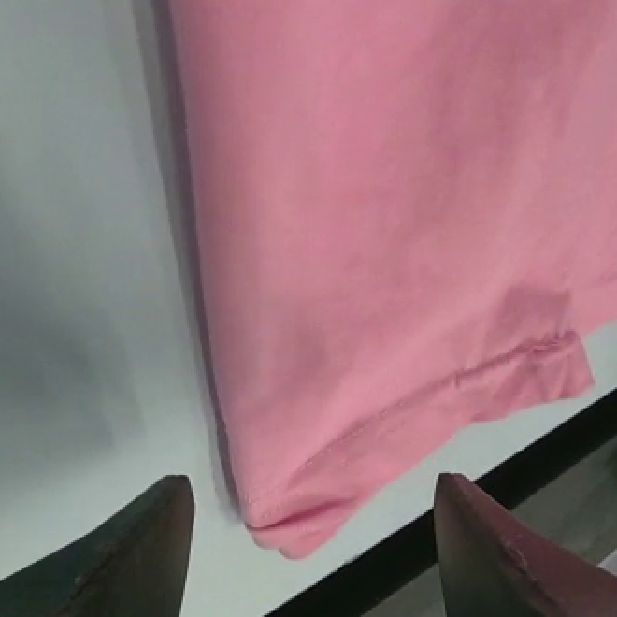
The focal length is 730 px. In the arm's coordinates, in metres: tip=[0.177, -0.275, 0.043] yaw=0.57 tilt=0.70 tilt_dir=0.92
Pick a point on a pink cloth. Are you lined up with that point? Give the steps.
Pink cloth: pixel (468, 156)
Going straight down, the gripper lands at: (241, 423)
Error right in the picture ~ 0.066 m
Error up in the picture ~ 0.046 m
Picture right, in the arm's axes = (cos(yaw), sin(yaw)) = (cos(0.57), sin(0.57)) = (0.842, 0.540)
Picture up, in the arm's axes = (-sin(yaw), cos(yaw)) = (-0.540, 0.842)
Move = error right * picture right + error up * picture up = 0.066 * (0.842, 0.540) + 0.046 * (-0.540, 0.842) = (0.031, 0.074) m
Goal = tip + move = (0.177, -0.275) + (0.031, 0.074) = (0.208, -0.201) m
Distance to move = sqrt(0.031**2 + 0.074**2) = 0.080 m
Lined up (within 0.02 m)? 0.080 >= 0.02, so no
